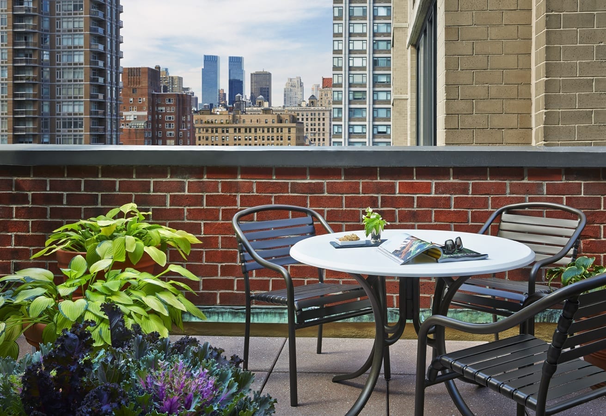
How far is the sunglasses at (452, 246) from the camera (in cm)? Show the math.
Opposite edges: (441, 247), (462, 242)
Real span ≈ 8.7 cm
Span in the image = √((462 − 441)² + (247 − 242)²) = 22 px
Focal length ≈ 570 px
Distance = focal length × real span ÷ span in the image = 570 × 8.7 ÷ 22 = 225.4 cm
